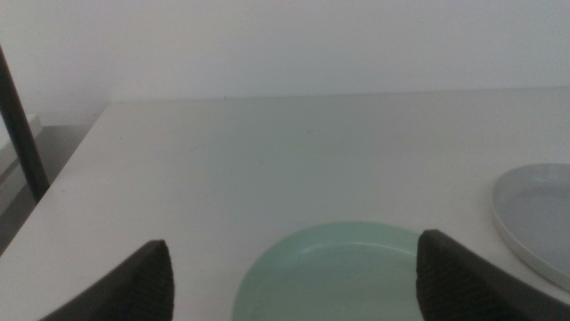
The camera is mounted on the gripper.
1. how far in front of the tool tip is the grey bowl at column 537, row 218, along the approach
about 22.3cm
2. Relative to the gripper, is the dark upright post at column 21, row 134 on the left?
yes
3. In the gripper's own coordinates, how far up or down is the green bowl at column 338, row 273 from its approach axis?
down 12.1cm
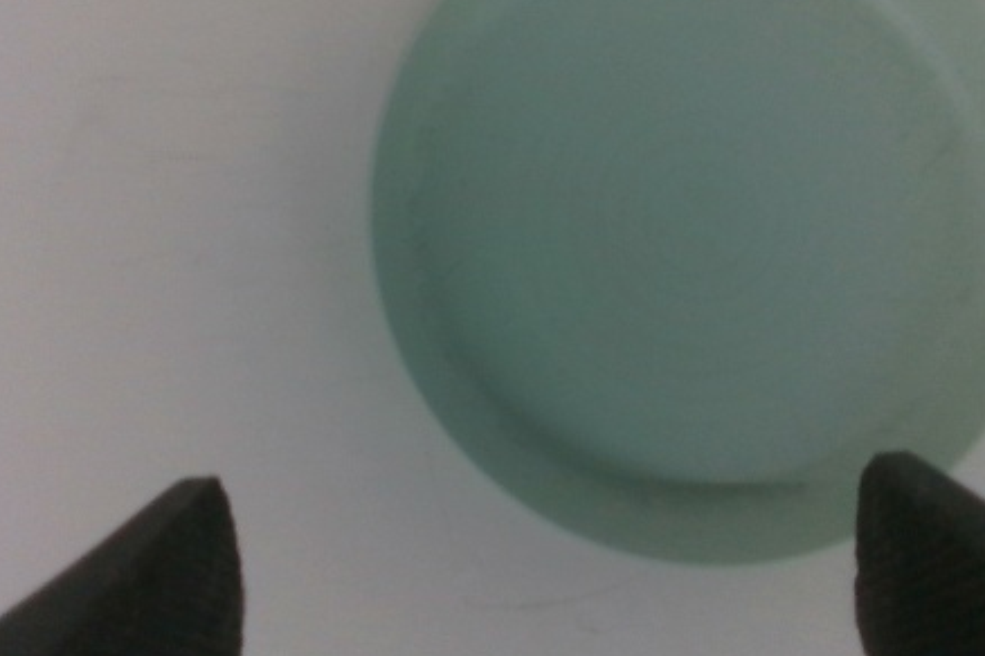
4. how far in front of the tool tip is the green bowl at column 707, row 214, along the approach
about 16.6cm
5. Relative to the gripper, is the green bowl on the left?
no
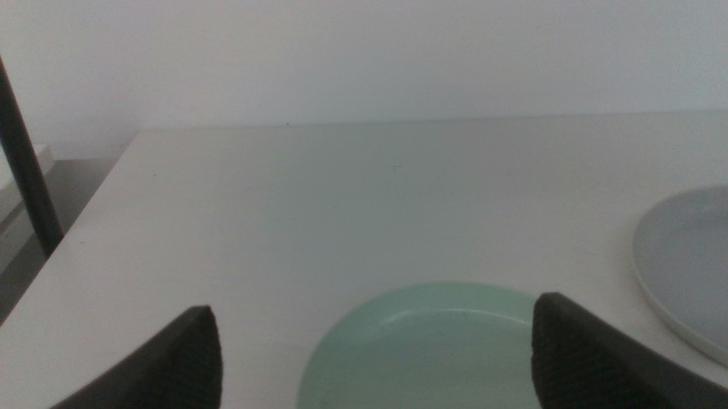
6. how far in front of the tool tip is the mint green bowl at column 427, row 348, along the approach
about 16.0cm
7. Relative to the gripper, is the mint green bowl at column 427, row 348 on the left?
no
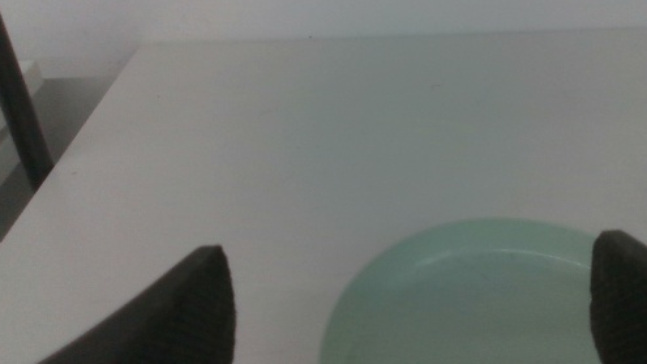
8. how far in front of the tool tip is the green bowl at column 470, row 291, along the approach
about 16.1cm
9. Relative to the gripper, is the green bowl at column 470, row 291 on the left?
no
